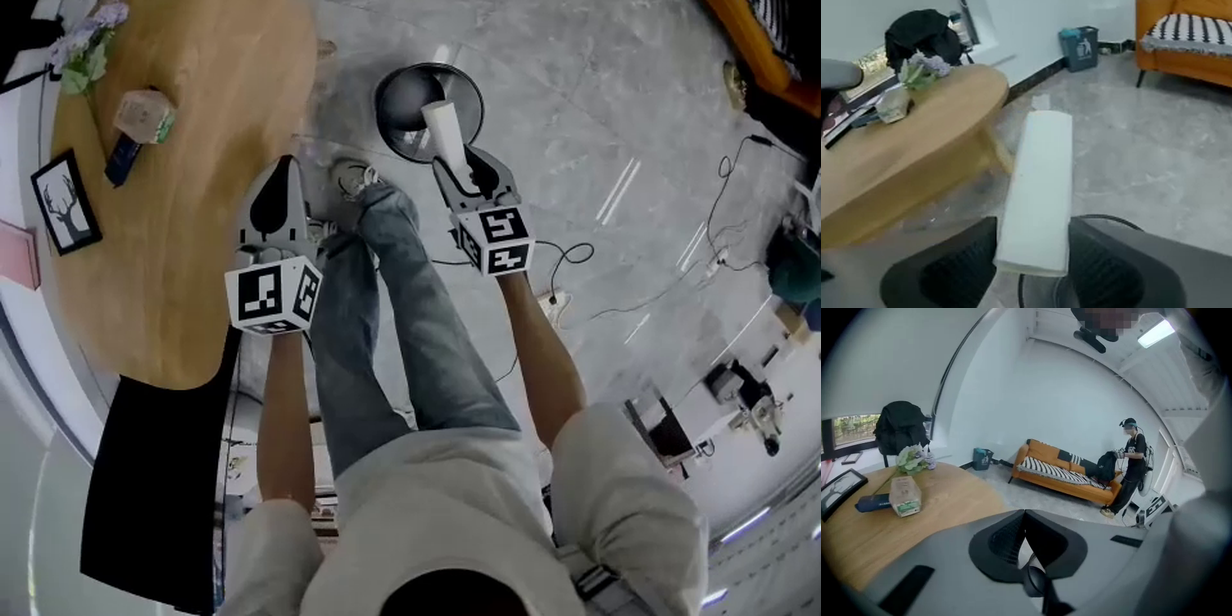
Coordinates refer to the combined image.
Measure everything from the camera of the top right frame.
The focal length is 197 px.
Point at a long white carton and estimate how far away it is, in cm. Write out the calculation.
Pixel: (1040, 182)
Edge pixels: (1007, 191), (1071, 195)
Span in the image = √((1071 − 1007)² + (195 − 191)²) = 64 px
Physical span ≈ 3.3 cm
Depth = focal length × physical span / span in the image = 197 × 3.3 / 64 = 10.2 cm
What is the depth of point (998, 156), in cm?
43.0
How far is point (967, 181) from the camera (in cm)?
41.6
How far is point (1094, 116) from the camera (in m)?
0.979
